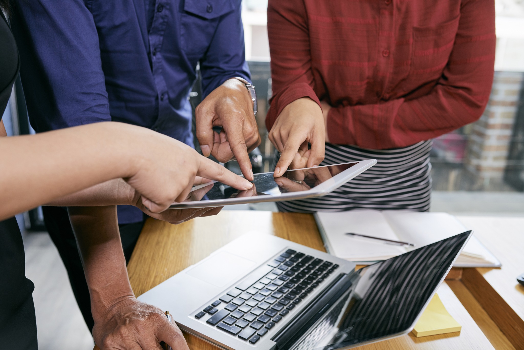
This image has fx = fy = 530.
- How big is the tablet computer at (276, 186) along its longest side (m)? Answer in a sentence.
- From one end to the other, the tablet computer at (276, 186) is roughly 0.263m.
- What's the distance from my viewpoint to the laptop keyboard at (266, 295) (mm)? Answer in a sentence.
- The range from the camera to the laptop keyboard at (266, 295) is 734mm.
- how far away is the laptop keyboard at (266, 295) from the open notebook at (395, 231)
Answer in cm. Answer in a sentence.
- The open notebook at (395, 231) and the laptop keyboard at (266, 295) are 31.6cm apart.
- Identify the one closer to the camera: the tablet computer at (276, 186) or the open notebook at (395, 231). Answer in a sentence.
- Of the tablet computer at (276, 186) and the open notebook at (395, 231), the shallower in depth is the tablet computer.
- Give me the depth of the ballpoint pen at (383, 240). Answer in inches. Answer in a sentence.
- Seen from the camera, the ballpoint pen at (383, 240) lies at a depth of 35.4in.
